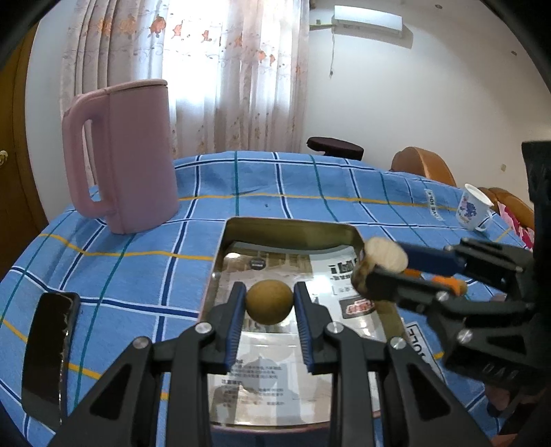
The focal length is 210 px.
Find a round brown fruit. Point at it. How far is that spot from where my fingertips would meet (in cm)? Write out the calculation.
Where the fingertips would meet: at (269, 290), depth ≈ 13.1 cm
Round brown fruit: at (269, 302), depth ≈ 10.4 cm
Forward = object depth - fingertip depth = 10.4 - 13.1 = -2.7 cm
Right of the fingertips ≈ 0.0 cm
Down from the fingertips ≈ -0.1 cm
Straight-line distance = √(forward² + right² + down²) = √((-2.7)² + 0.0² + (-0.1)²) = 2.7 cm
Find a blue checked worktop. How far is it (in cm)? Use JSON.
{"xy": [310, 179], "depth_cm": 38.7}
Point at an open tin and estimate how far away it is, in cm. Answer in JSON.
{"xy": [291, 227], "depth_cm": 23.5}
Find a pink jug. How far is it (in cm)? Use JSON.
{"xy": [128, 154], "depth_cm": 21.2}
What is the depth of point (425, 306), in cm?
7.8
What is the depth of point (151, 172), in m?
0.248
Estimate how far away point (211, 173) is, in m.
0.374
